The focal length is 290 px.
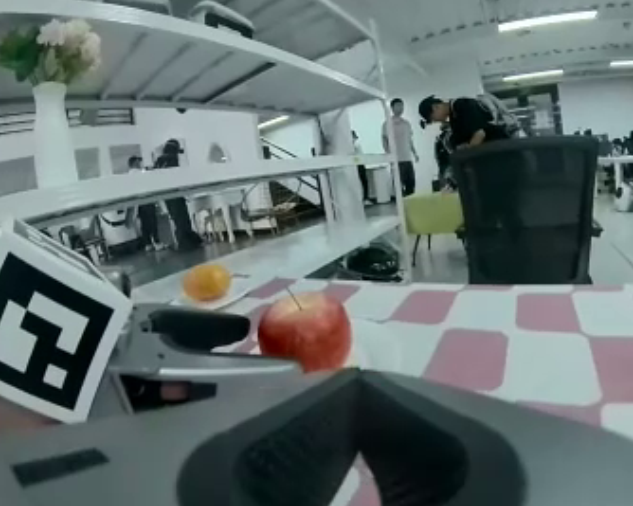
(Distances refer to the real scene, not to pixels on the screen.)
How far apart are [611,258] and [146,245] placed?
265.68 inches

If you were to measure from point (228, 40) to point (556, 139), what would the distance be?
3.438ft

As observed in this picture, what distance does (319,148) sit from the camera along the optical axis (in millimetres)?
2094

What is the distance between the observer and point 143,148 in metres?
5.595

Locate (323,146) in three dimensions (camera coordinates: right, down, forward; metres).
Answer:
(0.034, -0.795, 2.073)

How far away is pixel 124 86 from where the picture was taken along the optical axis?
0.915m

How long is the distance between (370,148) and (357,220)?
11.408 ft

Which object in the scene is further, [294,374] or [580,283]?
[580,283]

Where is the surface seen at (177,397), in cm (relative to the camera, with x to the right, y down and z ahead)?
(-7.4, 7.4, 13.9)

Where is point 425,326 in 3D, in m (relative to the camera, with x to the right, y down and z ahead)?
(0.114, 0.081, 0.288)

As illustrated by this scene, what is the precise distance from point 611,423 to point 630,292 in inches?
7.96

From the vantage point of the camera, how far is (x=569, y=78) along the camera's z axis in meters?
3.159

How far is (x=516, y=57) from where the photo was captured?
11.643 ft

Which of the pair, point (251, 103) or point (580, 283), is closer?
point (580, 283)

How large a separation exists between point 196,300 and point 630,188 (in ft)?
15.273

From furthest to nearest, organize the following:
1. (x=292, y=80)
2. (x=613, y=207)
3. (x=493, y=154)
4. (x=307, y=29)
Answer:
(x=613, y=207) → (x=307, y=29) → (x=292, y=80) → (x=493, y=154)

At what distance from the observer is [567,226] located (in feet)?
2.424

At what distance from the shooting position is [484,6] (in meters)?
2.339

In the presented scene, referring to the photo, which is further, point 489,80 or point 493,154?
point 489,80

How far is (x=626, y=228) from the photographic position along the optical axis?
194.5 cm

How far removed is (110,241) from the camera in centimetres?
512.9

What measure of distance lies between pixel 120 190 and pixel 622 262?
2903 millimetres

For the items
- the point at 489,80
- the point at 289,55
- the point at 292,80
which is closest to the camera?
the point at 289,55
